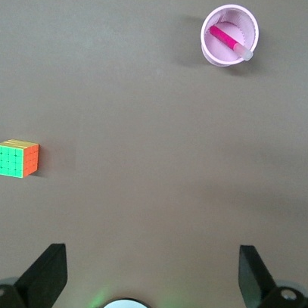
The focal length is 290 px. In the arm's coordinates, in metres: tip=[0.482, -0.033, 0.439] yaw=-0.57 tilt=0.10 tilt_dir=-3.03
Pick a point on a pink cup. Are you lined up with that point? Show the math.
Pink cup: at (230, 37)
Spot straight below the gripper: (183, 150)
Gap right in the image ~ 0.085 m
Gap up in the image ~ 0.202 m
Image right, in the arm's axes = (cos(yaw), sin(yaw)) = (cos(-0.57), sin(-0.57)) = (0.842, -0.540)
Image up, in the arm's axes = (-sin(yaw), cos(yaw)) = (0.540, 0.842)
Move = gap right * image right + gap up * image up = 0.085 * (0.842, -0.540) + 0.202 * (0.540, 0.842) = (0.181, 0.124) m
New position = tip + move = (0.482, -0.033) + (0.181, 0.124) = (0.663, 0.091) m
Distance to move = sqrt(0.181**2 + 0.124**2) = 0.219 m
Lined up (within 0.02 m)? 0.219 >= 0.02, so no
